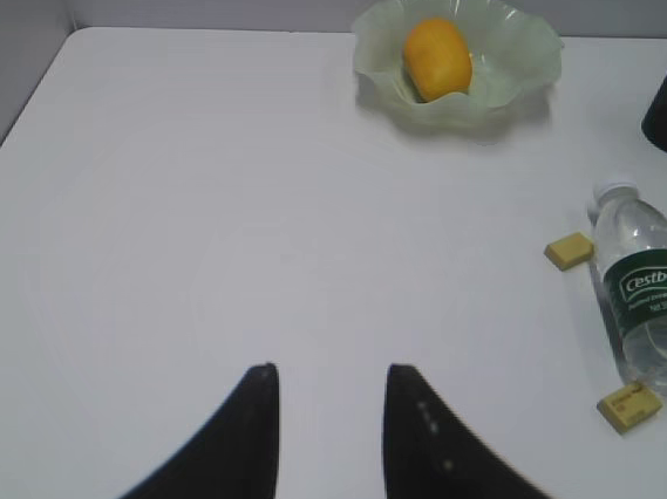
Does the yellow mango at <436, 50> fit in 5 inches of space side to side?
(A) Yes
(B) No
A
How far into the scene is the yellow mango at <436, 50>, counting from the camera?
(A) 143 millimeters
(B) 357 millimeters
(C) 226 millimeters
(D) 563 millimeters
D
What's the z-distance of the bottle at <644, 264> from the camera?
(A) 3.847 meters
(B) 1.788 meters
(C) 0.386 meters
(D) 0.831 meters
C
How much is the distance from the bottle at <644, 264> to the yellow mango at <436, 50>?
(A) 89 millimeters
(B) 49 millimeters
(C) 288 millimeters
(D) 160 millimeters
C
